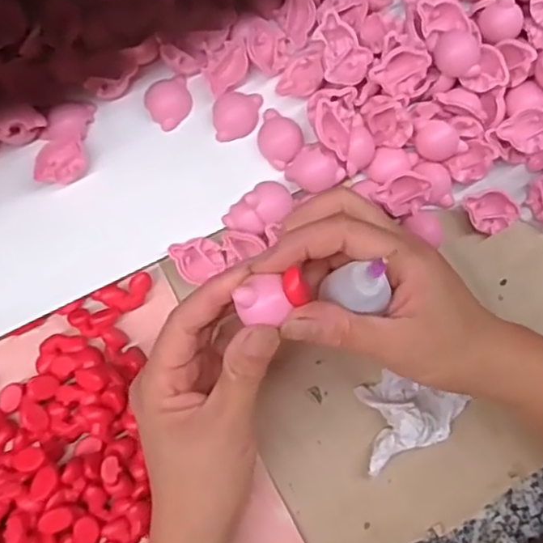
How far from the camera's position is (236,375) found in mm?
287

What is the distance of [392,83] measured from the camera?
1.233 feet

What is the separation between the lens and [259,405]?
1.229 ft

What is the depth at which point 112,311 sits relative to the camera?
388mm

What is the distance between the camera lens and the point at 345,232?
0.912 feet

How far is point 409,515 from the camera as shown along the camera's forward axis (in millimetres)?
358

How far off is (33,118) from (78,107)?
1.13 inches

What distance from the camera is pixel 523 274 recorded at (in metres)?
0.38

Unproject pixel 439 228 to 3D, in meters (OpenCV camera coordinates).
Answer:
(0.110, -0.027, 0.388)

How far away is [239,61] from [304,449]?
9.64 inches

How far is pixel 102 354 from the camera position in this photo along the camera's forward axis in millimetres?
390

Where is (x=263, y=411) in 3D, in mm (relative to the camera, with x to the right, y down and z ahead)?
(-2, 85, 374)

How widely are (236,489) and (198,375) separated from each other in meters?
0.06

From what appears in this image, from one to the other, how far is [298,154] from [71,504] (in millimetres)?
242

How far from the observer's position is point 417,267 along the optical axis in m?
0.28

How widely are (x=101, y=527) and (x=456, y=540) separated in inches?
7.99

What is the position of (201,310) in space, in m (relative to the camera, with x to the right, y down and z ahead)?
(-0.031, 0.019, 0.295)

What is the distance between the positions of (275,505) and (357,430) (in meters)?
0.07
